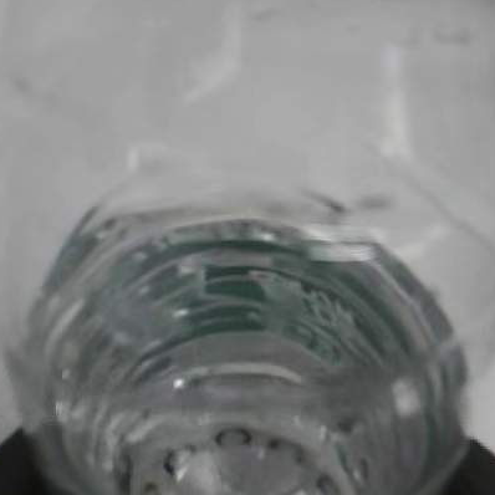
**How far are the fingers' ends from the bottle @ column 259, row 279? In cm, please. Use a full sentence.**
The bottle @ column 259, row 279 is located 9.2 cm from the end effector's fingertips.

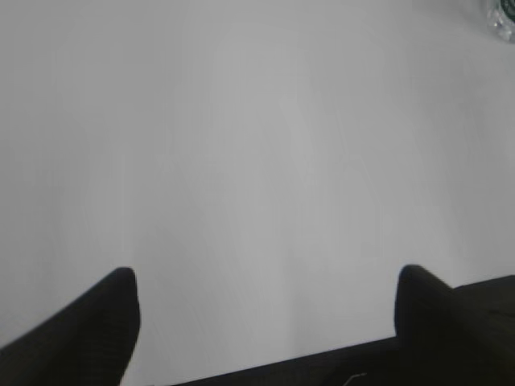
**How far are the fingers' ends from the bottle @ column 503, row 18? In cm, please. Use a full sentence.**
The bottle @ column 503, row 18 is located 38.3 cm from the end effector's fingertips.

